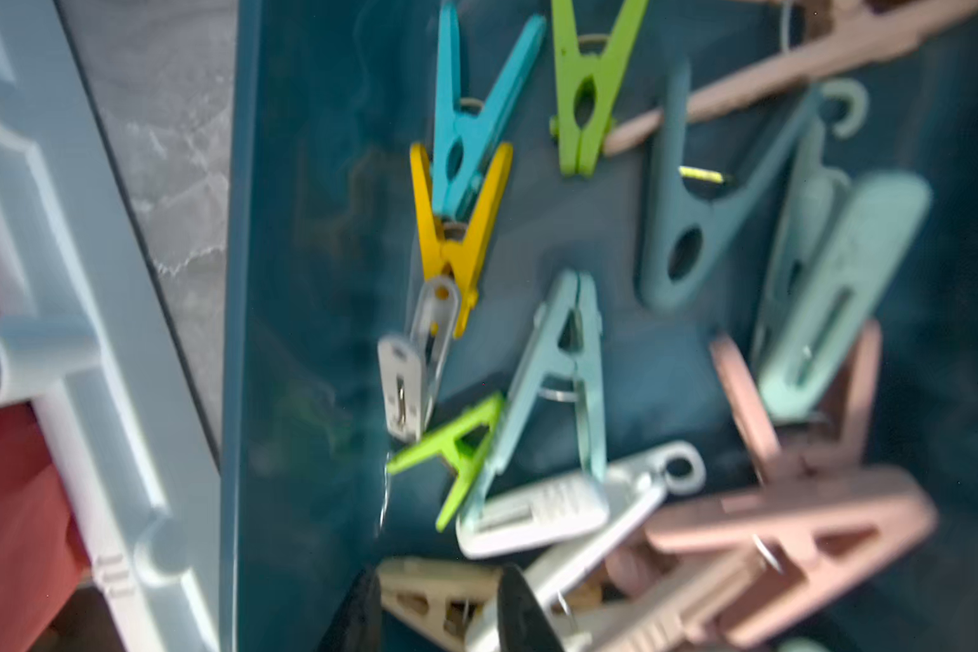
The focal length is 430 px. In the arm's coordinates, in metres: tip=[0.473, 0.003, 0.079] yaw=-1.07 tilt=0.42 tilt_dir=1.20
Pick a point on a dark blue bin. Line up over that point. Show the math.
Dark blue bin: at (944, 637)
Where the gripper would land: (476, 507)
Gap right in the picture ≈ 0.101 m
Gap up in the picture ≈ -0.003 m
Picture right, in the arm's axes = (cos(yaw), sin(yaw)) = (cos(-1.07), sin(-1.07)) = (0.480, -0.877)
Picture up, in the arm's axes = (-sin(yaw), cos(yaw)) = (0.877, 0.480)
Move = gap right · picture right + gap up · picture up = 0.101 · (0.480, -0.877) + (-0.003) · (0.877, 0.480) = (0.046, -0.090) m
Goal = tip + move = (0.473, 0.003) + (0.046, -0.090) = (0.519, -0.087) m
Length of the move = √(0.046² + (-0.090)²) = 0.101 m
Lined up before moving (within 0.02 m)? 0.101 ≥ 0.02, so no
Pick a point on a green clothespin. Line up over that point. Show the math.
Green clothespin: at (589, 77)
Where the gripper would land: (476, 507)
Gap right in the picture ≈ 0.027 m
Gap up in the picture ≈ 0.115 m
Picture right, in the arm's axes = (cos(yaw), sin(yaw)) = (cos(-1.07), sin(-1.07)) = (0.480, -0.877)
Picture up, in the arm's axes = (-sin(yaw), cos(yaw)) = (0.877, 0.480)
Move = gap right · picture right + gap up · picture up = 0.027 · (0.480, -0.877) + 0.115 · (0.877, 0.480) = (0.114, 0.032) m
Goal = tip + move = (0.473, 0.003) + (0.114, 0.032) = (0.587, 0.035) m
Length of the move = √(0.114² + 0.032²) = 0.118 m
Lined up before moving (within 0.02 m)? 0.118 ≥ 0.02, so no
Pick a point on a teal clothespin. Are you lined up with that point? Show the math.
Teal clothespin: at (466, 132)
Where the gripper would land: (476, 507)
Gap right in the picture ≈ -0.006 m
Gap up in the picture ≈ 0.104 m
Picture right, in the arm's axes = (cos(yaw), sin(yaw)) = (cos(-1.07), sin(-1.07)) = (0.480, -0.877)
Picture up, in the arm's axes = (-sin(yaw), cos(yaw)) = (0.877, 0.480)
Move = gap right · picture right + gap up · picture up = -0.006 · (0.480, -0.877) + 0.104 · (0.877, 0.480) = (0.088, 0.055) m
Goal = tip + move = (0.473, 0.003) + (0.088, 0.055) = (0.561, 0.058) m
Length of the move = √(0.088² + 0.055²) = 0.104 m
Lined up (within 0.02 m)? 0.104 ≥ 0.02, so no
